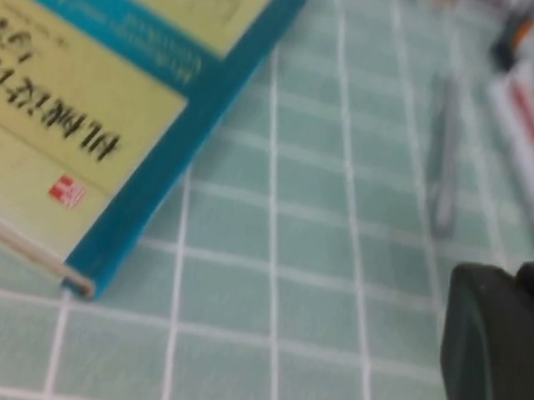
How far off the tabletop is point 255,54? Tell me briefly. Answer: It's 22 mm up.
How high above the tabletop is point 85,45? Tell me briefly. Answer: It's 25 mm up.
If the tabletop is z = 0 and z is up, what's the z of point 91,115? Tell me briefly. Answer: Its height is 24 mm.
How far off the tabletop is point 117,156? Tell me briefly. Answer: Its height is 23 mm.
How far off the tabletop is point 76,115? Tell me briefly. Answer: It's 24 mm up.
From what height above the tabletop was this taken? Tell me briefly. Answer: The camera is at 298 mm.
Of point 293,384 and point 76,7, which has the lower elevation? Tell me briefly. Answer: Point 293,384 is lower.
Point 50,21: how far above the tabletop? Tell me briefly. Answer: Its height is 26 mm.
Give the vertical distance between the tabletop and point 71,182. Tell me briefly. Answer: It's 23 mm up.
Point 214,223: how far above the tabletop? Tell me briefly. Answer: It's 0 mm up.
